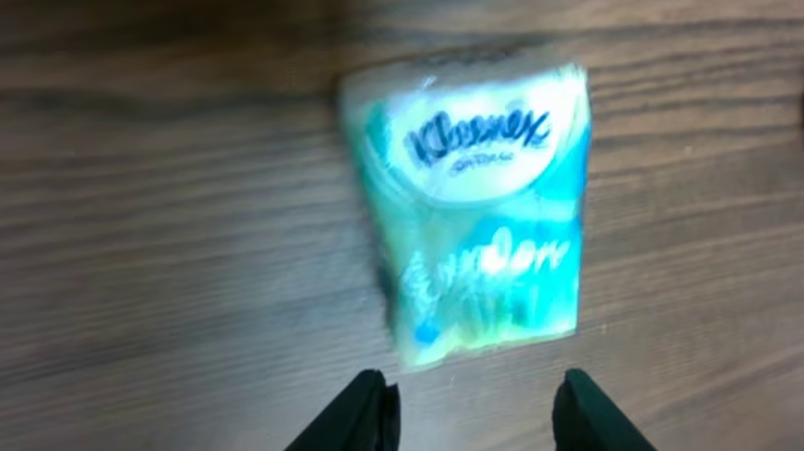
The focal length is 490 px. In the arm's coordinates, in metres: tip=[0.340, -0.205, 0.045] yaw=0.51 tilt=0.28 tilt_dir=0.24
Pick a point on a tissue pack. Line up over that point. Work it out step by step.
Tissue pack: at (472, 209)
Spot straight below the gripper: (428, 317)
Gap right in the picture ≈ 0.011 m
Gap up in the picture ≈ 0.027 m
Picture right, in the arm's axes = (cos(yaw), sin(yaw)) = (cos(0.51), sin(0.51)) = (0.873, 0.488)
Picture up, in the arm's axes = (-sin(yaw), cos(yaw)) = (-0.488, 0.873)
Move = gap right × picture right + gap up × picture up = 0.011 × (0.873, 0.488) + 0.027 × (-0.488, 0.873) = (-0.004, 0.029) m
New position = tip + move = (0.340, -0.205) + (-0.004, 0.029) = (0.336, -0.176) m
Length of the move = √((-0.004)² + 0.029²) = 0.029 m
Lined up to begin with (within 0.02 m)? 0.029 ≥ 0.02, so no
